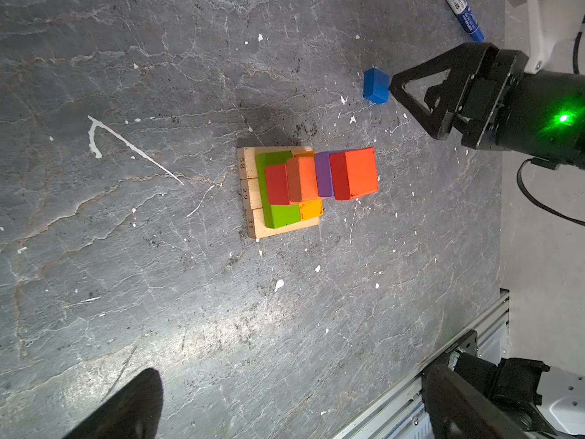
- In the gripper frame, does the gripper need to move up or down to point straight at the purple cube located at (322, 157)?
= up
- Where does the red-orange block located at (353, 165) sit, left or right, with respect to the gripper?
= right
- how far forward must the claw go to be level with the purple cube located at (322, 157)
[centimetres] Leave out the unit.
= 13.1
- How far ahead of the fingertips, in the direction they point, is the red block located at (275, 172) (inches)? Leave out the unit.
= 5.9
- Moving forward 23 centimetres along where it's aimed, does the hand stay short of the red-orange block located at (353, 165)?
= no
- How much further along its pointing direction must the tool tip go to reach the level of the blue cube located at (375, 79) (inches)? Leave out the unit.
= 11.9
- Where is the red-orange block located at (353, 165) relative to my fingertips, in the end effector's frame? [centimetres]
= 3.9 right, 3.9 up and 11.8 forward
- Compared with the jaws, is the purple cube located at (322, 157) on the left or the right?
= right
